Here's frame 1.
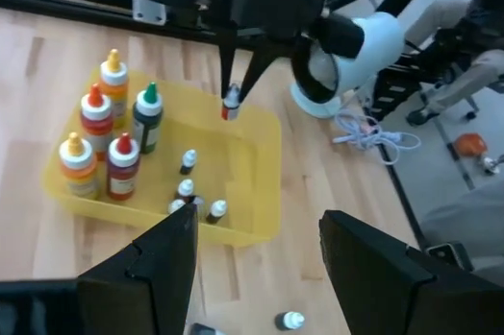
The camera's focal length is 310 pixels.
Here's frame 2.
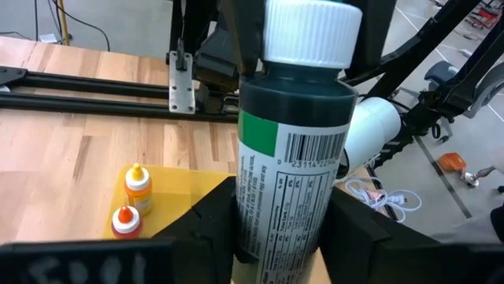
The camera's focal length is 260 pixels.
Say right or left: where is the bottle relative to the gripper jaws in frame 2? left
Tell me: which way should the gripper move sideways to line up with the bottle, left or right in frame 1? left
